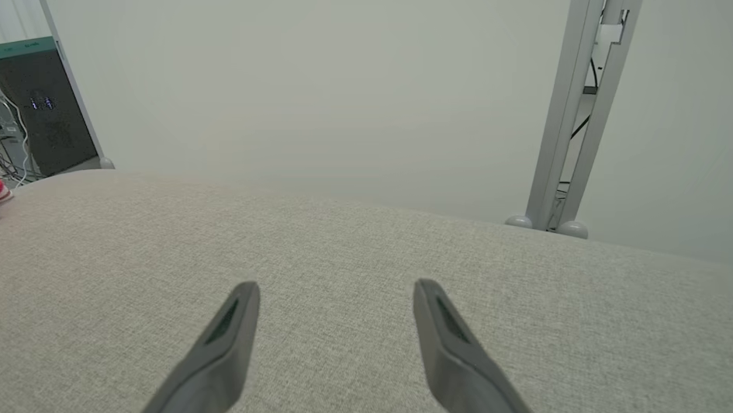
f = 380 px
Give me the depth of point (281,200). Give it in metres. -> 0.36 metres
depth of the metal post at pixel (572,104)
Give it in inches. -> 20 inches
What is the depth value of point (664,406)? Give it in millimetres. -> 153 millimetres
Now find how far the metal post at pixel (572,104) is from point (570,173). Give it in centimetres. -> 9 centimetres
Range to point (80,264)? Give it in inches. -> 10 inches
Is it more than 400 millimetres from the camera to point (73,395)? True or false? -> false
